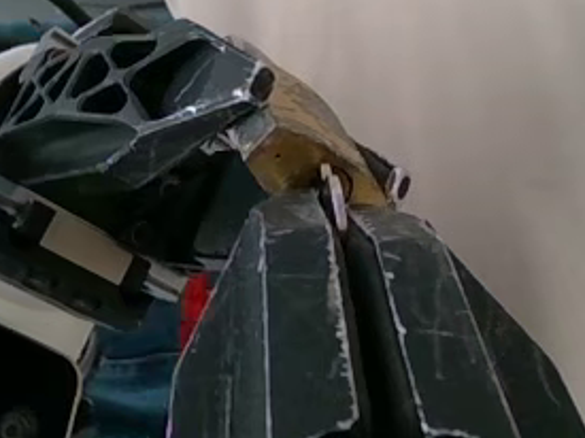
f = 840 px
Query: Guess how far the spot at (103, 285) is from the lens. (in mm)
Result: 185 millimetres from the camera.
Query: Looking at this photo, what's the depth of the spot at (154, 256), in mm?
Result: It's roughly 188 millimetres from the lens.
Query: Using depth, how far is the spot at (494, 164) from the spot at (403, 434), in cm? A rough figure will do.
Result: 15 centimetres
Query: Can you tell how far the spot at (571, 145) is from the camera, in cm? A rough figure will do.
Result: That's 18 centimetres.
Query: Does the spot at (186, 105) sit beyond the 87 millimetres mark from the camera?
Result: yes
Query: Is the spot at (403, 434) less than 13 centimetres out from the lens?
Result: yes
